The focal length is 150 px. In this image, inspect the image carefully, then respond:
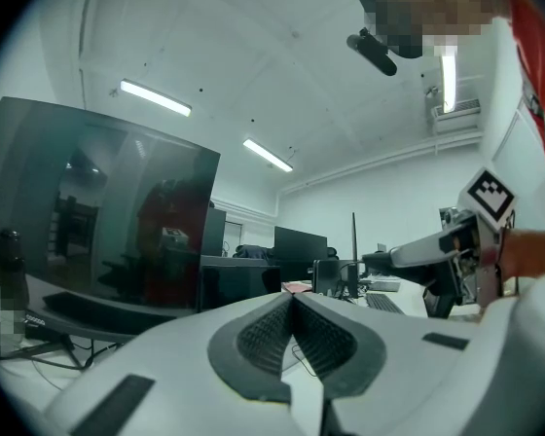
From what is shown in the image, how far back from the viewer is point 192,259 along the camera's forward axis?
230 mm

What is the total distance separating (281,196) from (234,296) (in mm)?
3872

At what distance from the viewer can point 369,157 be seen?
2.651m

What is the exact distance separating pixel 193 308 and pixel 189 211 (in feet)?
0.545

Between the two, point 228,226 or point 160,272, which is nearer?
point 160,272

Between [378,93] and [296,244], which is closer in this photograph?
[296,244]

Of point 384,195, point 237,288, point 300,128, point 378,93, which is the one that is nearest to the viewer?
point 237,288

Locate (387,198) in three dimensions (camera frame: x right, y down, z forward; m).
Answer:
(2.180, -0.386, 2.287)

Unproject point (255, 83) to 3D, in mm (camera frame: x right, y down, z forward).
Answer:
(-321, -2136, 1850)

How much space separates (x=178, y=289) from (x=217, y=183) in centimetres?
348.2

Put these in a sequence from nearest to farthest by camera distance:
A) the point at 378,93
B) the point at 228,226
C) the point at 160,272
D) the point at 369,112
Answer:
the point at 160,272 < the point at 378,93 < the point at 369,112 < the point at 228,226

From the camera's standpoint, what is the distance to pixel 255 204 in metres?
3.888

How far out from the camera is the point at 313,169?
3.693 m

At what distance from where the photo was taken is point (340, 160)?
320.8 cm

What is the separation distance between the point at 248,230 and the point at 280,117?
2.810 metres

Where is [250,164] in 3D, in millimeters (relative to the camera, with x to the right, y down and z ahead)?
(-602, -1424, 3819)

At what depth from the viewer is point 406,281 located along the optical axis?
3.510ft

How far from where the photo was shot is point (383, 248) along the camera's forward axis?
1.869 meters

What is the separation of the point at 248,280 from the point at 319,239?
90.0cm

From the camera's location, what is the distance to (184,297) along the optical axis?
8.38 inches

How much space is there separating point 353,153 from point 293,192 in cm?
183.1

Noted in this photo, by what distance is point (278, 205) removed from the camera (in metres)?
4.159

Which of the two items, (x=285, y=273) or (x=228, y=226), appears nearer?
(x=285, y=273)
